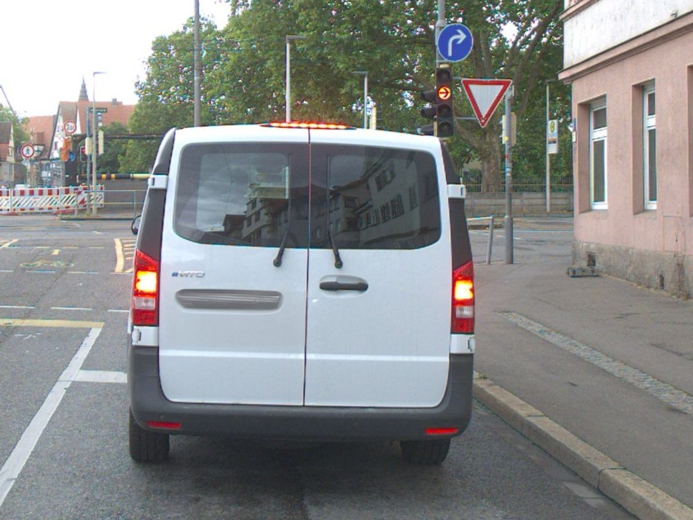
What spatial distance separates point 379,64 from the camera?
43.2m

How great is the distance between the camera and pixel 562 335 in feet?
38.1

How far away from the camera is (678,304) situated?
13.9 meters

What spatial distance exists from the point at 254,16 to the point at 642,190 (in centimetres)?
2898

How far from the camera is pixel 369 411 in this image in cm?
550

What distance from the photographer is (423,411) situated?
5525mm

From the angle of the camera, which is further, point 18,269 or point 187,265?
point 18,269

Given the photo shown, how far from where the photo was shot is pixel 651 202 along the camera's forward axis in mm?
16651

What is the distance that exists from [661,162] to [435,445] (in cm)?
1100

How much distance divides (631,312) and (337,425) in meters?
8.73

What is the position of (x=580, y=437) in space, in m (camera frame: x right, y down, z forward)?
(1.43, 1.04, 6.86)

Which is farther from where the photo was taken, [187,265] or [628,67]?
[628,67]

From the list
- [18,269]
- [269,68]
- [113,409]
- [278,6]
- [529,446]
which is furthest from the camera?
[278,6]

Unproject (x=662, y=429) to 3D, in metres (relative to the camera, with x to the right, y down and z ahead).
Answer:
(2.01, 1.03, 7.16)

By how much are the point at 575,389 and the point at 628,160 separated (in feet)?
30.1

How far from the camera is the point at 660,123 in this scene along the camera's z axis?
15539 mm

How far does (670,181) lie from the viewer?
1531cm

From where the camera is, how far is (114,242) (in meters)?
25.2

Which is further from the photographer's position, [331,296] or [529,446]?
[529,446]

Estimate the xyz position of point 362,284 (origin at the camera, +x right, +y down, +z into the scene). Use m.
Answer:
(0.08, 0.12, 5.45)

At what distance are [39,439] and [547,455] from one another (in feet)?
10.2

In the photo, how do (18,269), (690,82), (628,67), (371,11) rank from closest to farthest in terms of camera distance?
(690,82)
(628,67)
(18,269)
(371,11)

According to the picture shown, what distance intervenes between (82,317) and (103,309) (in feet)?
3.01
